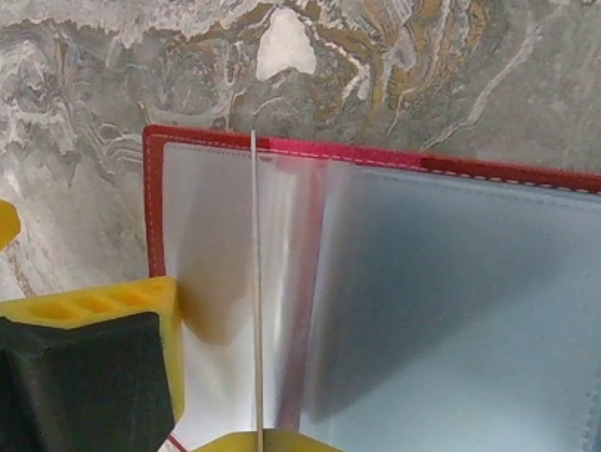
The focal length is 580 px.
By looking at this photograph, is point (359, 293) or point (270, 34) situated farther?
point (270, 34)

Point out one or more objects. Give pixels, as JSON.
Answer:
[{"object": "thin pale sheet", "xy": [256, 288]}]

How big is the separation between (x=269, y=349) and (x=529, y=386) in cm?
6.6

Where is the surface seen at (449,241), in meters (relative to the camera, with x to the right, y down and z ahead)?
(0.028, 0.003, 0.113)

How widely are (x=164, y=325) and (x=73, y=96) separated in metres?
0.135

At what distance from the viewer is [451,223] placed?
113 millimetres

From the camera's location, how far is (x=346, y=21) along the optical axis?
5.32 inches

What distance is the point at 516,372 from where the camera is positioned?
0.348 ft

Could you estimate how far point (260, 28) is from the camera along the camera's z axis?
0.155 meters

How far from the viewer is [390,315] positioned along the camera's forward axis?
124 millimetres

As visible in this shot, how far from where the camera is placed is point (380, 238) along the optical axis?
0.409 ft

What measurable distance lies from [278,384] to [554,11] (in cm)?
10.3

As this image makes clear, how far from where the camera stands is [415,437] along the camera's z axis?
0.401 ft

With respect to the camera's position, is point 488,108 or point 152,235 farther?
point 152,235

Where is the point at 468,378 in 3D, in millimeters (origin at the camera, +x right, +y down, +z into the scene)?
(32, 29, 113)

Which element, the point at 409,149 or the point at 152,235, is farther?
the point at 152,235

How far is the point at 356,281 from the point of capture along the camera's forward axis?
0.130 metres

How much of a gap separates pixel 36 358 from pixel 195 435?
86mm
